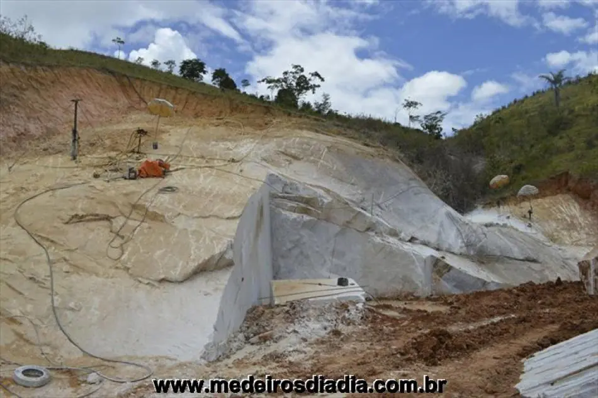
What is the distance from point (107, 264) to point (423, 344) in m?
3.87

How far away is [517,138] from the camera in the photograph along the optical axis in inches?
1038

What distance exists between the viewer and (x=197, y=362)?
529 cm

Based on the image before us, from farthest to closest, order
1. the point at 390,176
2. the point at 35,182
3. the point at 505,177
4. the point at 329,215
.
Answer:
the point at 505,177, the point at 390,176, the point at 329,215, the point at 35,182

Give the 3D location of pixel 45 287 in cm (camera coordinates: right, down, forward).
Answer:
(-292, 102, 620)

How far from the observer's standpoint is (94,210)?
7.63 metres

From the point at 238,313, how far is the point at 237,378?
77.6 inches

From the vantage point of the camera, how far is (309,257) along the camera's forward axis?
10602 mm

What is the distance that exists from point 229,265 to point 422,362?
2.70 m

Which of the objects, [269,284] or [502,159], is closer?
[269,284]

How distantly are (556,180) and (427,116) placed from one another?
8.08 metres

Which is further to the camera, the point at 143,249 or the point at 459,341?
the point at 143,249

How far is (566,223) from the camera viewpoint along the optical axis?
18.6 meters

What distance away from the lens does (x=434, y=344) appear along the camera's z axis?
5656 mm

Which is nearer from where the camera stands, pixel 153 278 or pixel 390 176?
pixel 153 278

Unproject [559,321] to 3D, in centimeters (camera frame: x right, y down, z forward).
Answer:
(314, 147, 648)

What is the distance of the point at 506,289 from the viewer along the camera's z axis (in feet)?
35.1

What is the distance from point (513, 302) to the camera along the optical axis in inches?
346

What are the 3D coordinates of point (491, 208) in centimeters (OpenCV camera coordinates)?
(703, 33, 1970)

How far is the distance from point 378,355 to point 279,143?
7.49 meters

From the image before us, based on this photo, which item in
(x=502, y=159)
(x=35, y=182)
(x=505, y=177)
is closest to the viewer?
(x=35, y=182)

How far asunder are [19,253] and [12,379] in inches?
90.2

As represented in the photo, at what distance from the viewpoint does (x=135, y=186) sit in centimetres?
852
